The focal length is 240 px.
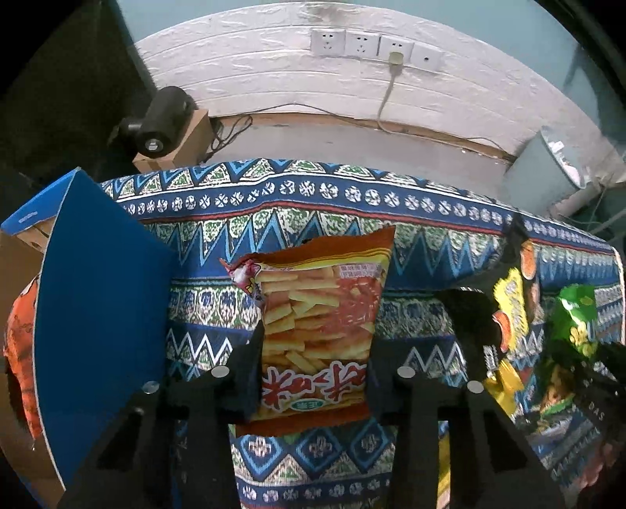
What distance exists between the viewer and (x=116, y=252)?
101 millimetres

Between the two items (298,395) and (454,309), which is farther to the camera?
(454,309)

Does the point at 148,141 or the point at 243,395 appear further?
the point at 148,141

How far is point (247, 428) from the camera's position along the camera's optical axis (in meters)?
0.085

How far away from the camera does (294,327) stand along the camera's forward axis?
0.293 ft

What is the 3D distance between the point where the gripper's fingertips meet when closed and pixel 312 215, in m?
0.069

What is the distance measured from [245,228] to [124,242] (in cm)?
8.1

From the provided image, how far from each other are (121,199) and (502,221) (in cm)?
35.4

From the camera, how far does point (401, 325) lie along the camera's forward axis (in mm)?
145

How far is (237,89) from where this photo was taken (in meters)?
0.557

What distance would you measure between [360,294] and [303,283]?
0.077 ft

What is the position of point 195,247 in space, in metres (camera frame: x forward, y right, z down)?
(0.166, -0.087, -0.012)

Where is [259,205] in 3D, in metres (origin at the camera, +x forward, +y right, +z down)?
(0.157, -0.035, -0.039)

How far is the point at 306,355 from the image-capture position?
88mm

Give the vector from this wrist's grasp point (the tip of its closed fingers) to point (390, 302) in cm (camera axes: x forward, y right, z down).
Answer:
(1.8, 5.1, -1.0)

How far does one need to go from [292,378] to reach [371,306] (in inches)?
1.68

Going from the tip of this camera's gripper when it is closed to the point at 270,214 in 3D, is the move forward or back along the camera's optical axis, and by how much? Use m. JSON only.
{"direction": "forward", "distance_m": 0.020}

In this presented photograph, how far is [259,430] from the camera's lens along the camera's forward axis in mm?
86

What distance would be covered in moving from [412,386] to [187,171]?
0.701 feet

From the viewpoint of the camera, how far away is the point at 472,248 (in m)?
0.156

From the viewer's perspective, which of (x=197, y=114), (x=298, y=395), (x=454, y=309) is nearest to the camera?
(x=298, y=395)

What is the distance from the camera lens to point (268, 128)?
67.8cm

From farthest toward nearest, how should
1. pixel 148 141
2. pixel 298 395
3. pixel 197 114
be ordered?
pixel 197 114 > pixel 148 141 > pixel 298 395

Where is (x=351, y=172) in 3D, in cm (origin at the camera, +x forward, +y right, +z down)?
(15.9, 2.8, -6.4)

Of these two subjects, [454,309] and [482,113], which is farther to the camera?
[482,113]

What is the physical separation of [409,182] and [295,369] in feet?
0.479

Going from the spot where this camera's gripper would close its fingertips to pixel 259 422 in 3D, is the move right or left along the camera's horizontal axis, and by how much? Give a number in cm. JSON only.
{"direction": "left", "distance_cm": 2.2}
